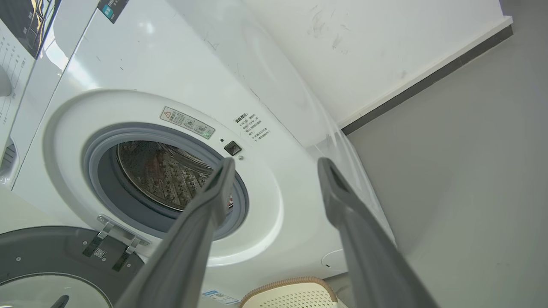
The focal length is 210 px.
Point (387,201) appears at a camera distance of 62.6 cm.
The distance from the camera to point (391,140) is 77.9 cm.
Point (312,42) has a depth from the camera of 78.0 cm.
